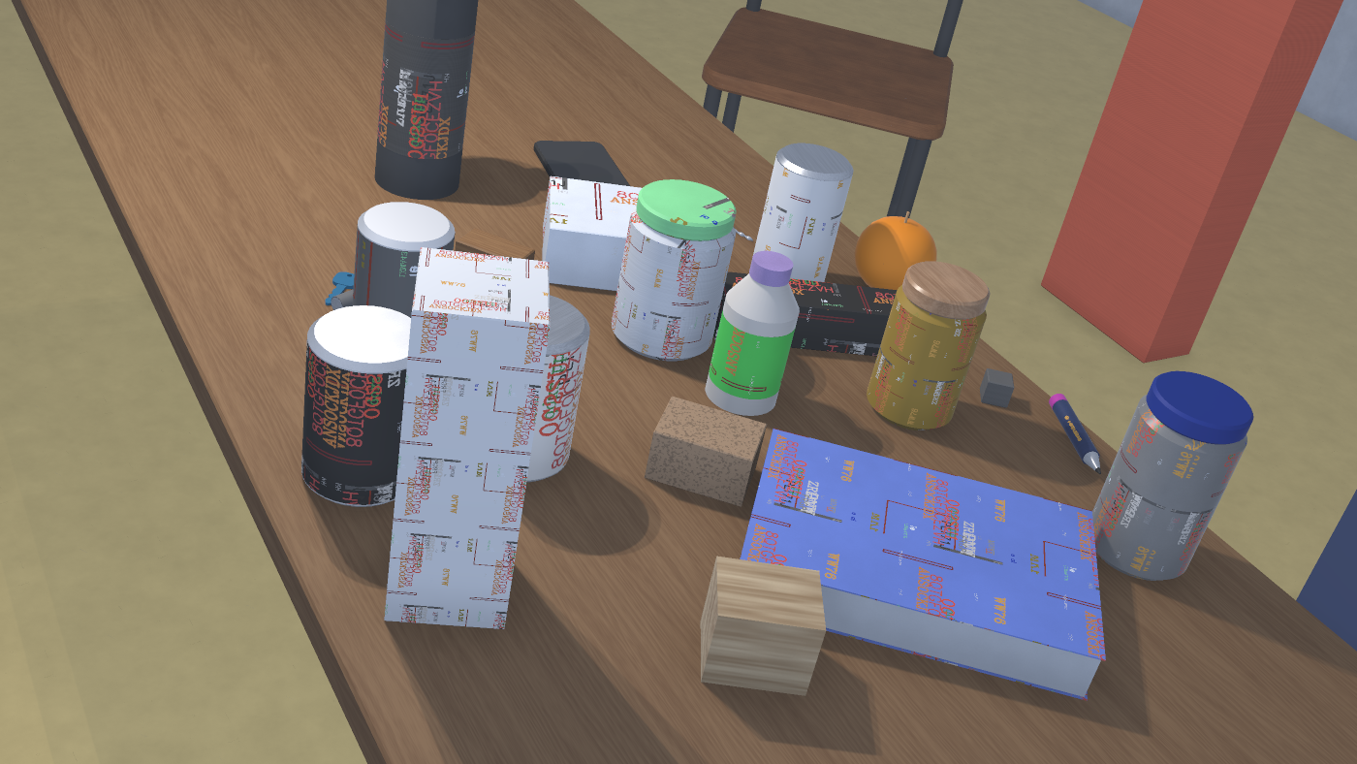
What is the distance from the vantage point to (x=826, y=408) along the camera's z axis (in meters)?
1.11

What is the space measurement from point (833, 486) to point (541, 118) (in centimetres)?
66.0

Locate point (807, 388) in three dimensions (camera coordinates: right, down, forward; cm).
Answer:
(10.2, 0.5, 112.9)

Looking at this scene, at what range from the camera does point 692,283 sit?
42.63 inches

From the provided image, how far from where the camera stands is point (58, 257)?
2.50 meters

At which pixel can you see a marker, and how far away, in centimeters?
(1075, 431), 112.3 centimeters

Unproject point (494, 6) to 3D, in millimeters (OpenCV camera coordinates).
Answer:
(-221, -453, 1730)

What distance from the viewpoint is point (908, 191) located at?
2554 millimetres

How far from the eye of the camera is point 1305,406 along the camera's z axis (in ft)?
9.35

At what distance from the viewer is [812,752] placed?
80.6cm

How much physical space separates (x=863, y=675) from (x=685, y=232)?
363mm

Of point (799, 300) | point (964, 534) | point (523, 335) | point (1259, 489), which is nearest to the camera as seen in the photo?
point (523, 335)

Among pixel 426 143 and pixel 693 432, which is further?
pixel 426 143

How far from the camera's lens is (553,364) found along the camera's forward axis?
0.91 meters

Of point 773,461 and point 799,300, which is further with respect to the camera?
point 799,300

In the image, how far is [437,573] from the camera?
816mm

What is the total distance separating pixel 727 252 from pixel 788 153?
15.5cm

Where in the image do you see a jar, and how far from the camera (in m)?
(928, 345), 1.059 m

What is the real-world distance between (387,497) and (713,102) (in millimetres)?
1746
